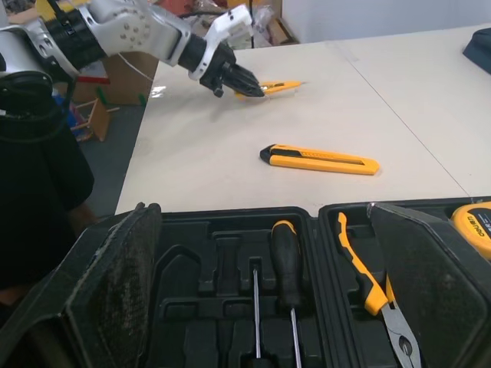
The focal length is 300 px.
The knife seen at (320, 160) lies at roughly 37.4cm from the camera.
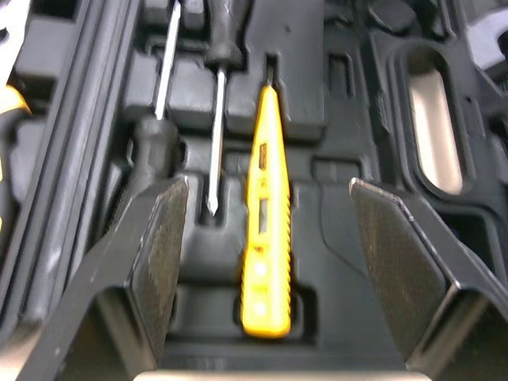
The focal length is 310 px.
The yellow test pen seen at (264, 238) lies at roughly 12.8cm from the camera.
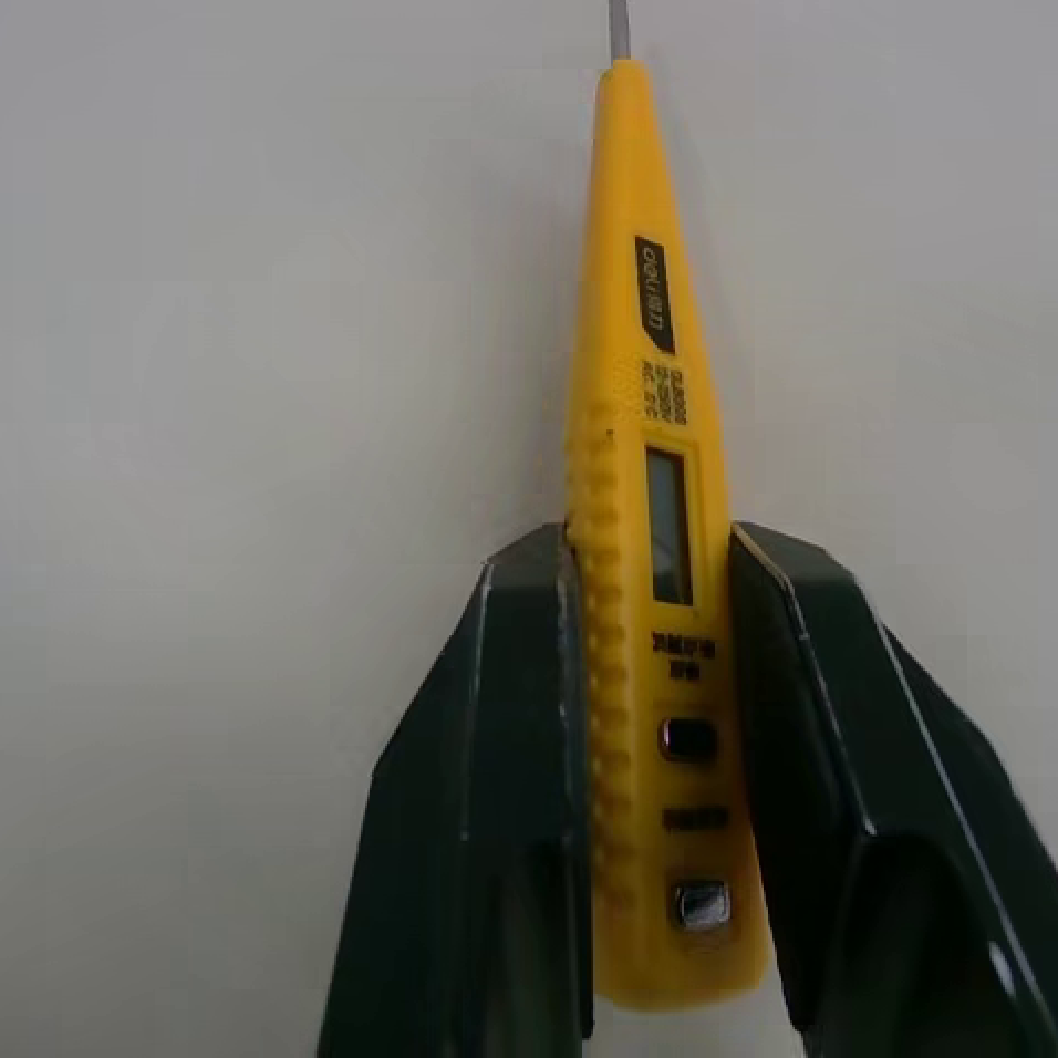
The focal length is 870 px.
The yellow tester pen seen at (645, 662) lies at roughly 8.0cm from the camera.
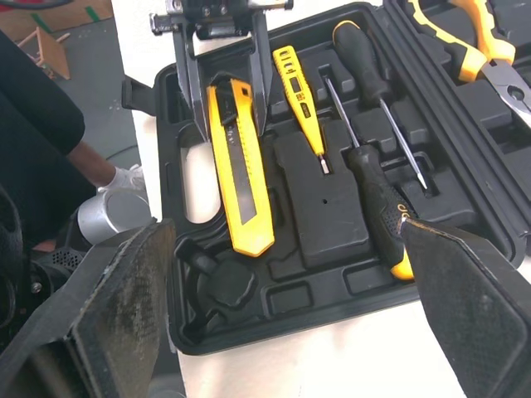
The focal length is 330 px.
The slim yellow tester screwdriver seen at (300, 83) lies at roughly 24.5cm from the camera.
